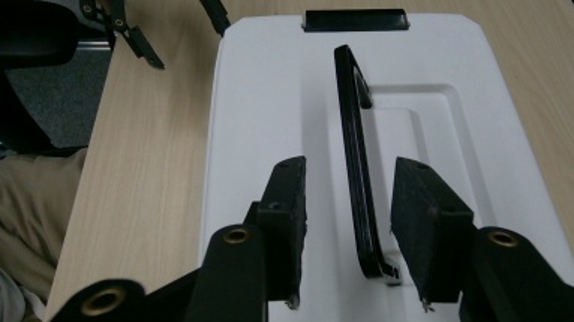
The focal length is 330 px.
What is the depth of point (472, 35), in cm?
21.5
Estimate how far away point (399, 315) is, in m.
0.139
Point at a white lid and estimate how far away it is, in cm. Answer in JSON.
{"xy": [278, 114], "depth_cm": 18.2}
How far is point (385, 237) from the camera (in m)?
0.154
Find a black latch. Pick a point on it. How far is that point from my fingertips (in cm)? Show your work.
Where the fingertips would meet: pixel (343, 177), depth: about 11.2 cm
Black latch: pixel (355, 20), depth: about 21.5 cm
Ahead = object depth - fingertip depth = 21.5 - 11.2 = 10.3 cm
Right of the fingertips: about 1.7 cm
Down from the fingertips: about -9.8 cm
Distance = sqrt(ahead^2 + right^2 + down^2) = sqrt(10.3^2 + 1.7^2 + (-9.8)^2) = 14.3 cm
